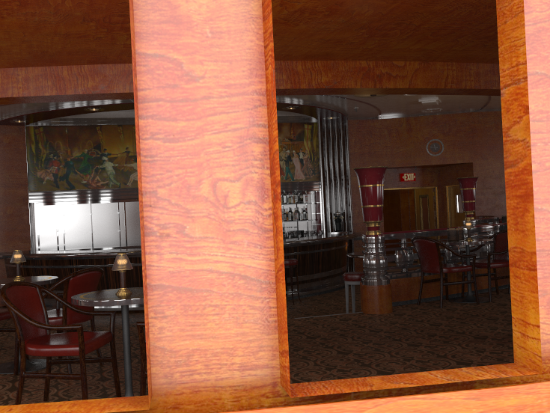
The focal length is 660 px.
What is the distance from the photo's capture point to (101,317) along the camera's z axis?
10.7 meters

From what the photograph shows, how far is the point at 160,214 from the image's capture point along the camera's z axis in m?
2.12

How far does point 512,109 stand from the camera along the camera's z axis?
7.51 ft

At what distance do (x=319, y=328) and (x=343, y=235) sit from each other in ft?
21.9

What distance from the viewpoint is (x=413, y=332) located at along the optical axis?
620 centimetres

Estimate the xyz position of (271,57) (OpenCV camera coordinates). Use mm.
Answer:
(-12, -465, 2069)

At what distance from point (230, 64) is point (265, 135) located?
10.2 inches

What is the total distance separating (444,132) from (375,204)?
26.7ft

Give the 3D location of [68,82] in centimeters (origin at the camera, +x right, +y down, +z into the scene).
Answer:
(-141, -85, 449)

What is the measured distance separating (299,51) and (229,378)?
2.85 meters

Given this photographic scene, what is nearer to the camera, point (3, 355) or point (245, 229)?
point (245, 229)

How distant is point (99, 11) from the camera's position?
337 cm

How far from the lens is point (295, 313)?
10191 millimetres

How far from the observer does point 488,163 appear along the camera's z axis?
14.8 metres

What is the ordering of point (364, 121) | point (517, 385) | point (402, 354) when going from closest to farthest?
point (517, 385) < point (402, 354) < point (364, 121)

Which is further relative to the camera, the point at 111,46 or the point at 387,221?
the point at 387,221

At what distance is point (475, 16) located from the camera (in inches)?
152

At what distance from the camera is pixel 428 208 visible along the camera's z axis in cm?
1639

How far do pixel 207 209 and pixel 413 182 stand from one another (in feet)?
46.6

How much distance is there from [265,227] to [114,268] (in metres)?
2.11

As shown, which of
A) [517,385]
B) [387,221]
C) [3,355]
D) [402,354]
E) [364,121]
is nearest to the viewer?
[517,385]

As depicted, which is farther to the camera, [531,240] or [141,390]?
[141,390]

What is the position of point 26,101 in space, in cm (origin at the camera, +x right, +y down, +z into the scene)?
(-176, -75, 465)
